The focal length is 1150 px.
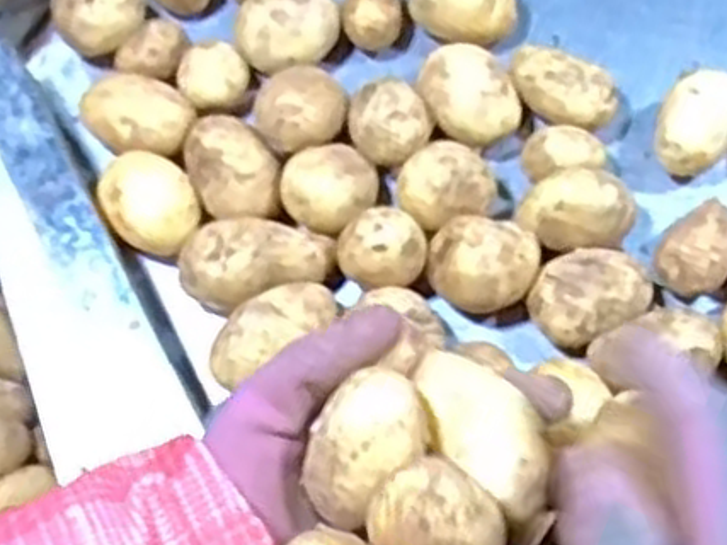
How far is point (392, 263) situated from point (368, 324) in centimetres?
9.8

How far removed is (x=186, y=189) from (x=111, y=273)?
0.05 m

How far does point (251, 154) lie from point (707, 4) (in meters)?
0.24

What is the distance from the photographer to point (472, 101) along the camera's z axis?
0.51 meters

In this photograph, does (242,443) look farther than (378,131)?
No

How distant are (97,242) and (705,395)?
0.896ft

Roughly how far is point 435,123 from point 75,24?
17.5cm

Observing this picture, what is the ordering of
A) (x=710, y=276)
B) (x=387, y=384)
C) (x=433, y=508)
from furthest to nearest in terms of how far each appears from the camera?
(x=710, y=276) > (x=387, y=384) > (x=433, y=508)

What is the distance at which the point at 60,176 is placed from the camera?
0.51 meters

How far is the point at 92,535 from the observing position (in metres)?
0.37

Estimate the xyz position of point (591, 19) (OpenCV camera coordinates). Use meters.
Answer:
(0.113, -0.125, 0.557)

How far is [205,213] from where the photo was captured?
51.4 centimetres

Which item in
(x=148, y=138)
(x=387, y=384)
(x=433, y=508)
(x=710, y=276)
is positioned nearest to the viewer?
(x=433, y=508)

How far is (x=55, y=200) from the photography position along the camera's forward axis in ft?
1.64

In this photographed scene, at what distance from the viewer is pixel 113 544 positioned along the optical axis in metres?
0.37

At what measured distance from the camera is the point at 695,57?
1.761 ft

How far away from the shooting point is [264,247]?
19.41 inches

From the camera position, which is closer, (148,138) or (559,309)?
(559,309)

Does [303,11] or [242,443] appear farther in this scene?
[303,11]

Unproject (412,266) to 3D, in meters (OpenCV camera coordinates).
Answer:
(0.021, -0.003, 0.488)

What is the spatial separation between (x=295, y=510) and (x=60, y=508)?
0.241ft

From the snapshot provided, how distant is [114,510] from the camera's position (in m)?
0.38

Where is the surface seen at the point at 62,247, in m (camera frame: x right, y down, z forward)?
(-0.124, -0.011, 0.493)
